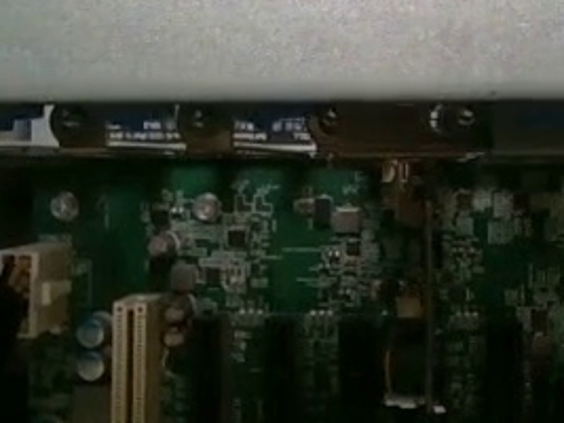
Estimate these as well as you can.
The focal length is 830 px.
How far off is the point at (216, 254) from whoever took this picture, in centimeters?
24.3 cm.
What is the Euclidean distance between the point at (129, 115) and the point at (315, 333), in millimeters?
129 mm.
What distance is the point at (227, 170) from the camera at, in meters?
0.241 m.
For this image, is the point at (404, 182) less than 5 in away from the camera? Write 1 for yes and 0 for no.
0
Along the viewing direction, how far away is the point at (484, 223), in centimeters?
23.2 cm.
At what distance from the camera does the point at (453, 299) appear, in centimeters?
23.4 cm.
